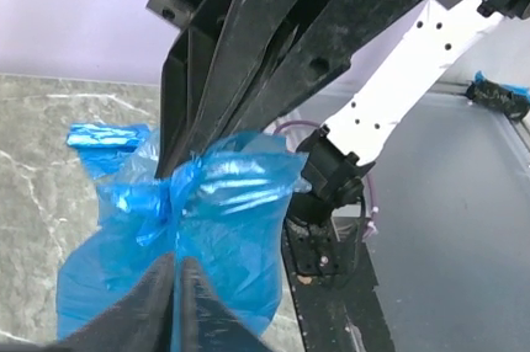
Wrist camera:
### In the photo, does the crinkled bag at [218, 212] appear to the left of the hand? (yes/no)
No.

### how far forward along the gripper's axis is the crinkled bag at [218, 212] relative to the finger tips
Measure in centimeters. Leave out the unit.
2.6

